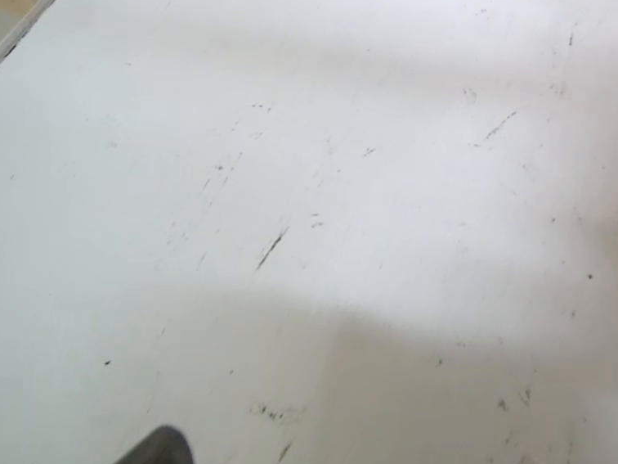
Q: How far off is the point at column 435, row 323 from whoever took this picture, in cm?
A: Roughly 16 centimetres from the viewpoint.
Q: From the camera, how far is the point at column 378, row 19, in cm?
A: The point at column 378, row 19 sits about 21 centimetres away.
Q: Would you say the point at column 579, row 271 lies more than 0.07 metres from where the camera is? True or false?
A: True
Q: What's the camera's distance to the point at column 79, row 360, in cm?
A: Depth: 19 centimetres.
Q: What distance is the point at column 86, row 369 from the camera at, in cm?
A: The depth is 19 centimetres.
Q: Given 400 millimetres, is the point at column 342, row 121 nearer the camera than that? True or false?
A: True
